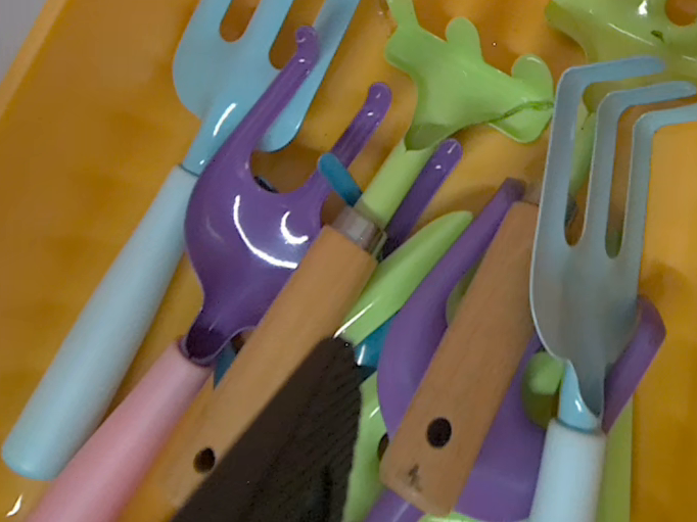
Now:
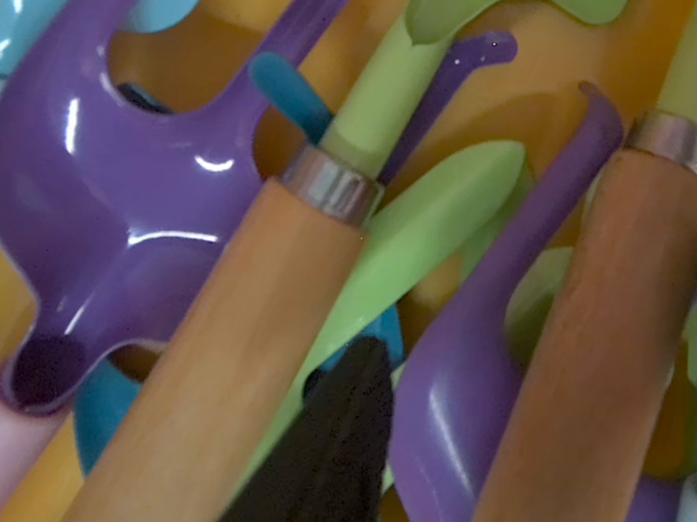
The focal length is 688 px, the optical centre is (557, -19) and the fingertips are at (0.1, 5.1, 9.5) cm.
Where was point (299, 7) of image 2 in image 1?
[348, 134]
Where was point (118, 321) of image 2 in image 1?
[243, 313]
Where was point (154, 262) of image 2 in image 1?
[268, 278]
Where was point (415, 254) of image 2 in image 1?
[412, 274]
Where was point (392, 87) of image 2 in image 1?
[396, 176]
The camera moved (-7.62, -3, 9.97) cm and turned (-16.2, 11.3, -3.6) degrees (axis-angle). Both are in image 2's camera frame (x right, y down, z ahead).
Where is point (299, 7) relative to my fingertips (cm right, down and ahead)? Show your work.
Match in image 1: (348, 134)
Lens distortion: small
Without the rotation = (348, 134) rotated by (16.2, -11.3, 3.6) degrees = (190, -78)
Shift in x = 190 - 299 = -109 px
Pixels from centre = 190 - 557 = -367 px
Depth = (focal length * move right - pixels from centre * move ahead) / shift = (688 * (-7.62) - (-367) * 9.97) / (-109) = (-5242.56 - (-3658.99)) / (-109) = -1583.57 / (-109) = 14.5 cm
Right of the camera = (x - centre x) * depth / focal length = (299 - 557) * 14.5 / 688 = -5.4 cm
Down from the camera = (y - centre y) * depth / focal length = (7 - (-19)) * 14.5 / 688 = 0.5 cm
Offset = (right, down, depth) - fingertips = (-5.4, 0.5, 14.5) - (0.1, 5.1, 9.5) = (-5.5, -4.6, 5.0) cm
Would closing now pinch that exact spot? no
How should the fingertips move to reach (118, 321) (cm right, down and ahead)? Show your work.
Match in image 1: (243, 313)
Lens distortion: small
Without the rotation = (243, 313) rotated by (16.2, -11.3, 3.6) degrees = (84, 96)
Shift in y = 96 - 321 = -225 px
Pixels from centre = 96 - (-19) = 115 px
Depth = (focal length * move down - pixels from centre * move ahead) / shift = (688 * (-3) - 115 * 9.97) / (-225) = (-2064 - 1146.55) / (-225) = -3210.55 / (-225) = 14.3 cm
Right of the camera: about -9.1 cm
Down from the camera: about 6.6 cm
Offset = (right, down, depth) - fingertips = (-9.1, 6.6, 14.3) - (0.1, 5.1, 9.5) = (-9.2, 1.5, 4.8) cm
Would closing now pinch that exact spot? no
